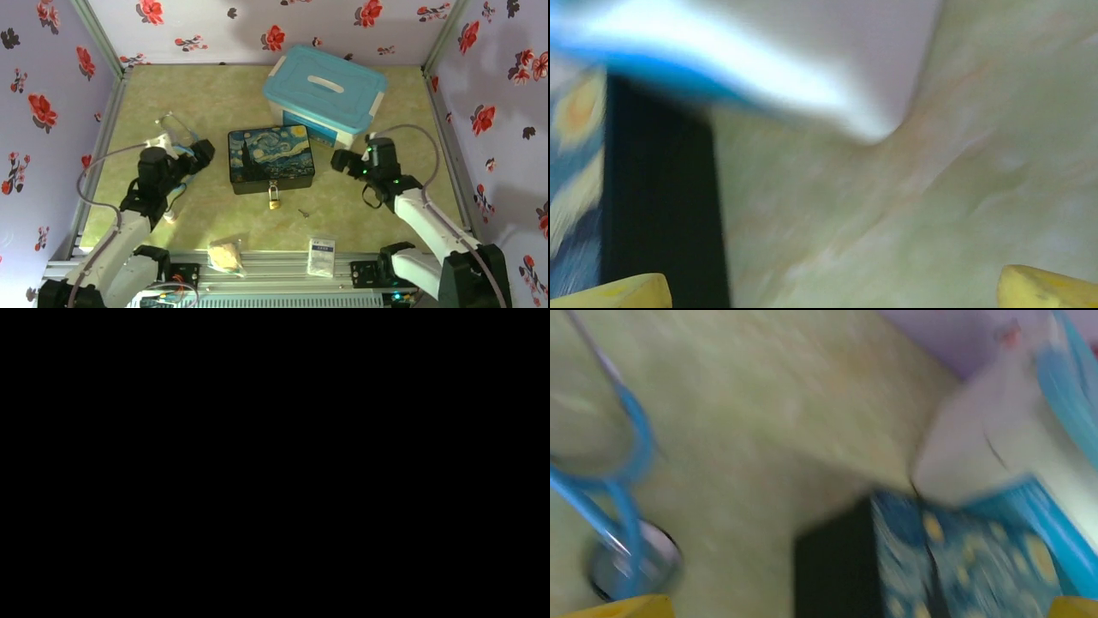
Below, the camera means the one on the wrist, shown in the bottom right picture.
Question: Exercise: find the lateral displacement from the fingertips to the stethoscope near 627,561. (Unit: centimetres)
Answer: Maybe 11.8 cm to the left.

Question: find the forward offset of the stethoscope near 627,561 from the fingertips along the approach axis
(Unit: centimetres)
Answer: Approximately 7.2 cm.

